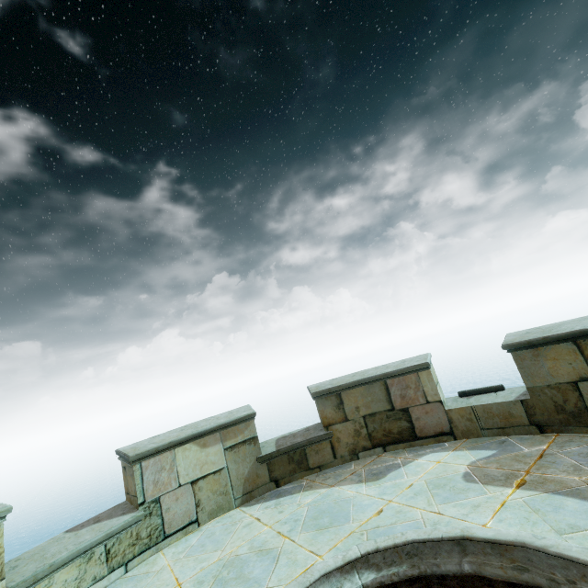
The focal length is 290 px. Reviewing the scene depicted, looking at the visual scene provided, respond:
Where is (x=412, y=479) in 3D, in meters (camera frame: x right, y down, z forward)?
(1.76, 2.74, 4.35)

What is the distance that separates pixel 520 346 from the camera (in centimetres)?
467

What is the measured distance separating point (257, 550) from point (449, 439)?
3.72m

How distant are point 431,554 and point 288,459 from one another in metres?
3.18

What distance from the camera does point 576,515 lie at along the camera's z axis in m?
2.76

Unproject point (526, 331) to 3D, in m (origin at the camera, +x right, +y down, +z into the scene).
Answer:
(3.95, 0.63, 4.98)

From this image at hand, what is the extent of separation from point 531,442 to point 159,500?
18.9ft

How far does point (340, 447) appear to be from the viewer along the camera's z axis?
5.79m

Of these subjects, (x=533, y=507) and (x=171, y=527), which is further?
(x=171, y=527)

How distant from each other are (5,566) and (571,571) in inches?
232

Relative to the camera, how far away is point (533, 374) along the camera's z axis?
4617mm

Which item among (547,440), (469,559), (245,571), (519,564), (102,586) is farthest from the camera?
(547,440)

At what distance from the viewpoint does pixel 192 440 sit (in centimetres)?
518

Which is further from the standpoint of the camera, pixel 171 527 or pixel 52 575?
pixel 171 527

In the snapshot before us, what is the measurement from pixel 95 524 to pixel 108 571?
0.63 meters

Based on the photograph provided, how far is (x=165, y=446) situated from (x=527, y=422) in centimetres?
587

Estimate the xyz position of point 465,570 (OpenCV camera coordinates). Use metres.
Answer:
(1.59, 2.56, 2.72)

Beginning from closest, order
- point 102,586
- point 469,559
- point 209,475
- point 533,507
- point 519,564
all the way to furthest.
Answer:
1. point 519,564
2. point 469,559
3. point 533,507
4. point 102,586
5. point 209,475

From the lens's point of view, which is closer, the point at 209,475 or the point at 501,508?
the point at 501,508

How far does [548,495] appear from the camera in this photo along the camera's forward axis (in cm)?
315

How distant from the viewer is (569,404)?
431cm

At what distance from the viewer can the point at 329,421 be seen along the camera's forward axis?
591cm

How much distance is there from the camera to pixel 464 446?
4930 millimetres
